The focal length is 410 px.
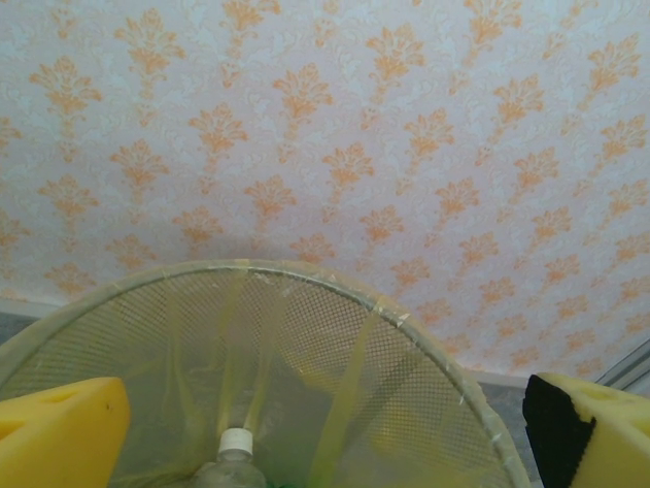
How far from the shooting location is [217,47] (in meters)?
0.364

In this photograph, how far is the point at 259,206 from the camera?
47.2 cm

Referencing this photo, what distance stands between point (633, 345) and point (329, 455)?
0.652m

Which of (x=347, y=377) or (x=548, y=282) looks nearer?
(x=347, y=377)

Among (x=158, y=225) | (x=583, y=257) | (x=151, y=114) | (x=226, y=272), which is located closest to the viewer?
(x=226, y=272)

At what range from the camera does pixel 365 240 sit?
0.517 m

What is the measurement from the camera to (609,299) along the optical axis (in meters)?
0.631

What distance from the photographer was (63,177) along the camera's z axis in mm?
426

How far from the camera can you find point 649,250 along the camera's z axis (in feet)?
1.878

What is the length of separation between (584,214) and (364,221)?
0.286 m

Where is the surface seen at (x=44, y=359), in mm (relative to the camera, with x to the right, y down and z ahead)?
(-132, 54, 187)

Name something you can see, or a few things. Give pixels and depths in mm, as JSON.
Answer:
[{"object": "bin", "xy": [406, 338], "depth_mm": 276}, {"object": "white cap", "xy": [236, 441], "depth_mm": 366}]

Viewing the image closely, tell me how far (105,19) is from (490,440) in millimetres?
430

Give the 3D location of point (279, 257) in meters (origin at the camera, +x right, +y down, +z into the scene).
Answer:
(-0.058, 0.017, 0.521)

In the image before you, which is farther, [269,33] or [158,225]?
[158,225]

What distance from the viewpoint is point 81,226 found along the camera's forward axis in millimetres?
465

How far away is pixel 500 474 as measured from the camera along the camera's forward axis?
21.9 centimetres

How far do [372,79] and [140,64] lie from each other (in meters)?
0.217
